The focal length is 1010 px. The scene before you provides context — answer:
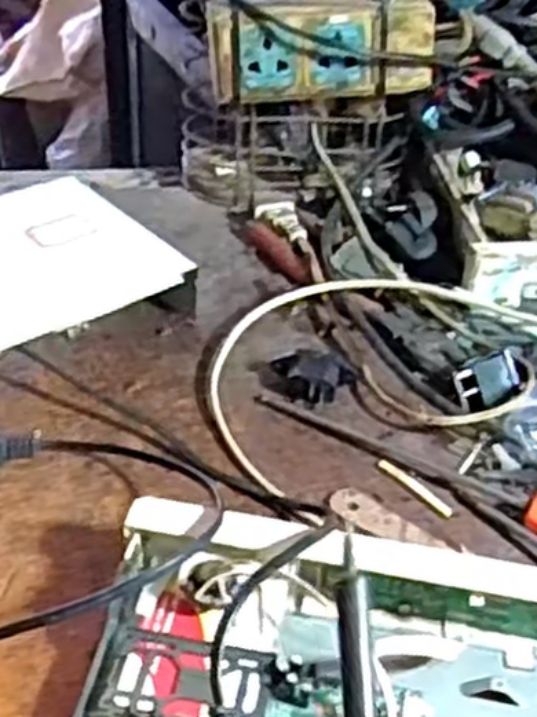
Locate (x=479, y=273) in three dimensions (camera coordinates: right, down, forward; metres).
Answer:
(0.131, -0.052, 0.628)

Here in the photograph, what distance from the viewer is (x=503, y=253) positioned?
626 millimetres

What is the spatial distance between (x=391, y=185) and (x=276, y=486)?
31.4 cm

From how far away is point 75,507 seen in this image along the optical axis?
0.478 m

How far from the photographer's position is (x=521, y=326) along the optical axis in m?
0.606

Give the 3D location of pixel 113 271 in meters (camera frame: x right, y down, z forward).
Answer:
(-0.085, -0.047, 0.578)

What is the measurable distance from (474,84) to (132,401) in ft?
1.167

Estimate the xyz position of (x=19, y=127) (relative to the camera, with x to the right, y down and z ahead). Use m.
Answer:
(-0.461, -0.426, 1.992)

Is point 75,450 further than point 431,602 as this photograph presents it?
Yes

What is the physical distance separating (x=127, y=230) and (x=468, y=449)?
0.235 metres

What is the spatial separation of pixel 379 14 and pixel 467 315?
0.616ft

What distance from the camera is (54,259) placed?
0.581 metres

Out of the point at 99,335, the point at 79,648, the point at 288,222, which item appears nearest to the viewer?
the point at 79,648

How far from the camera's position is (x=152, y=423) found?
0.527m

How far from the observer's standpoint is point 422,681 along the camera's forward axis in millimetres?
405

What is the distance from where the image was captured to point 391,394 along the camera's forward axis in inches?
21.94

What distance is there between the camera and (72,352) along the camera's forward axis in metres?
0.572

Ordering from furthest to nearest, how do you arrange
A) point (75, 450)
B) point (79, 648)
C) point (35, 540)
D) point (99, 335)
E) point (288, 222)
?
point (288, 222), point (99, 335), point (75, 450), point (35, 540), point (79, 648)

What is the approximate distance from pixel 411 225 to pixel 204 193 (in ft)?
0.484

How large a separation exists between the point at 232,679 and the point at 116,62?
1.058m

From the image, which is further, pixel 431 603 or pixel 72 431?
pixel 72 431

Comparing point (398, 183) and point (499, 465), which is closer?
point (499, 465)

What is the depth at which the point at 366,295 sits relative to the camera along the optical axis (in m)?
0.631
